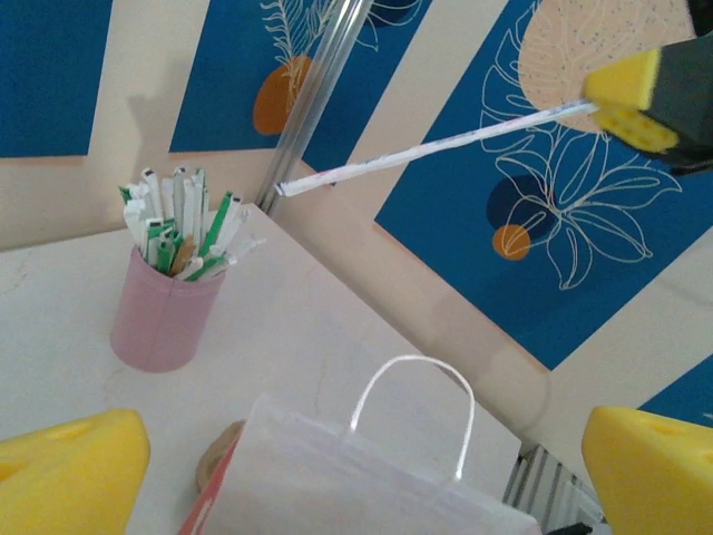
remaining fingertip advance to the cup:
339 mm
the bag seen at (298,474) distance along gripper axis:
139 mm
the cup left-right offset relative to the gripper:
219 mm to the left
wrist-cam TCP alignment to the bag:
43 mm to the left, 187 mm down
